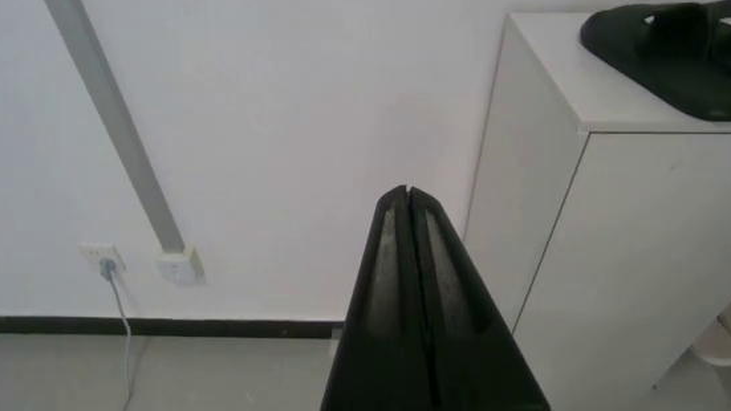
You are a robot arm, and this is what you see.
### Let me know the depth of the cabinet seen at (614, 241). [mm] Digits only.
359

### what is distance of the spot at (208, 370) to the camera
[mm] Digits only.
846

### From the camera, how far is the spot at (235, 304) (mm)? Digits only.
833

### What is the true 3D distance from the spot at (13, 121) to the cabinet seen at (614, 241) (mm)? Digits only.
734

### What distance is the spot at (685, 273) from the camera at (mm)? Digits only.
390

### How far from the camera would you say the spot at (169, 359) is (mm)? Digits only.
864

### Tell me the distance from the viewpoint to the spot at (13, 121). [mm] Digits only.
597

### I want to know how far the spot at (679, 318) is from the camera. [mm] Digits only.
442

